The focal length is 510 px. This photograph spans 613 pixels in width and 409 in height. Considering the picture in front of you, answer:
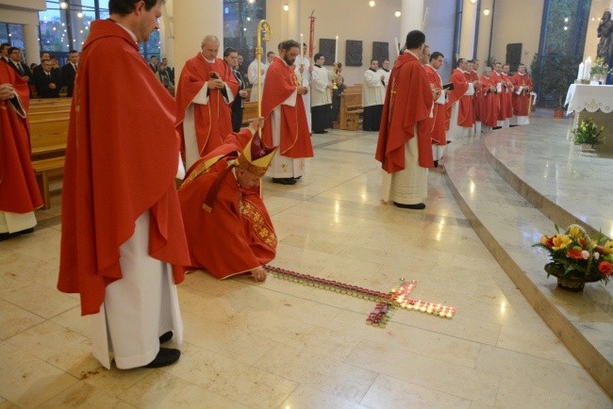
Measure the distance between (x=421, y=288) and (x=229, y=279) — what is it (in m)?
1.39

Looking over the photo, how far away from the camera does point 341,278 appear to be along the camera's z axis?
384cm

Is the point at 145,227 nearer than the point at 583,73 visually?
Yes

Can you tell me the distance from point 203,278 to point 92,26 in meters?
2.05

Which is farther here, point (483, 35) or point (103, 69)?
point (483, 35)

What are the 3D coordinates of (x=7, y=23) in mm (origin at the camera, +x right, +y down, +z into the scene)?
(-6876, -4169, 11789)

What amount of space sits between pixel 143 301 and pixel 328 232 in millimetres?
2701

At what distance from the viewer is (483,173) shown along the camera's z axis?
24.0 ft

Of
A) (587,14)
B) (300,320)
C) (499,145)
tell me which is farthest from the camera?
(587,14)

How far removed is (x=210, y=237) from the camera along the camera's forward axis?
372cm

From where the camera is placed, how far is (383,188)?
19.7ft

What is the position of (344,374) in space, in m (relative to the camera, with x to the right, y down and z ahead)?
(0.20, 0.87, 2.64)

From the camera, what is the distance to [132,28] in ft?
7.41

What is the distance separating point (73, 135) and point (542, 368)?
263 centimetres

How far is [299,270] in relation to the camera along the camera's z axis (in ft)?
13.0

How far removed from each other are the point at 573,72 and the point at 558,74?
1.47 feet

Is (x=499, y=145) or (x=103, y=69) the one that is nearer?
(x=103, y=69)

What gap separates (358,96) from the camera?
13719 millimetres

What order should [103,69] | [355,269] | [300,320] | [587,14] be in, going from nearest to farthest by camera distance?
[103,69] < [300,320] < [355,269] < [587,14]

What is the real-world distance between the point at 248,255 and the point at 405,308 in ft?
3.83

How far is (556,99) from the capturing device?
1784cm

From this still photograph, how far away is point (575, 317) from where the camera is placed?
118 inches

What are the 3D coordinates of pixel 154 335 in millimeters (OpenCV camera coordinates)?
(-750, 648, 2527)
